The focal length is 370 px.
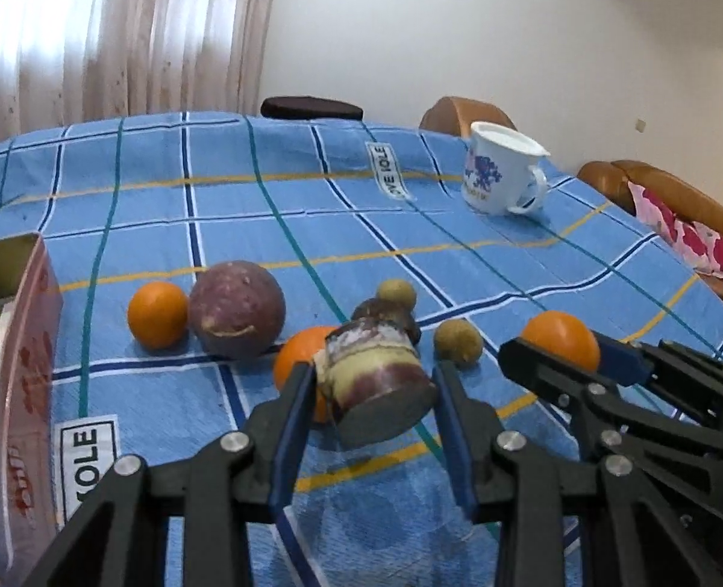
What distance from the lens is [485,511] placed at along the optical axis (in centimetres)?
6.4

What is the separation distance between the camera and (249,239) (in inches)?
10.93

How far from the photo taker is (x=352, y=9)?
1902mm

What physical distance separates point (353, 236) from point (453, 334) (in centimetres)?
14.2

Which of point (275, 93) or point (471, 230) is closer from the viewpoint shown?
point (471, 230)

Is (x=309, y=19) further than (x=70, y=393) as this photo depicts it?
Yes

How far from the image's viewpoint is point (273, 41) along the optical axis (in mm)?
2035

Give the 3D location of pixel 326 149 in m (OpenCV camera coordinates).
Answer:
(-0.042, -0.166, 0.401)

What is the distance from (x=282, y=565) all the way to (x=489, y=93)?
2659mm

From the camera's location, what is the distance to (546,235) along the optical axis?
15.75 inches

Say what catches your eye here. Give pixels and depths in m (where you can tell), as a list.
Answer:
- blue checked tablecloth (239, 215): 0.307 m
- open pink tin box (31, 348)
- sofa (679, 209): 1.824 m
- large purple fruit (235, 310): 0.159 m

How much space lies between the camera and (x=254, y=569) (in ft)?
0.33

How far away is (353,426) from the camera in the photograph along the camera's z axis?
103mm

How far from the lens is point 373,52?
6.787 ft

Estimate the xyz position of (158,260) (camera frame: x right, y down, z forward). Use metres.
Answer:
(-0.145, -0.022, 0.234)

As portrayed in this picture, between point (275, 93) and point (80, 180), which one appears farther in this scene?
point (275, 93)

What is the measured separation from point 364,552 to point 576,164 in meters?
2.93

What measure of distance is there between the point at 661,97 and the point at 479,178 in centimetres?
301.2
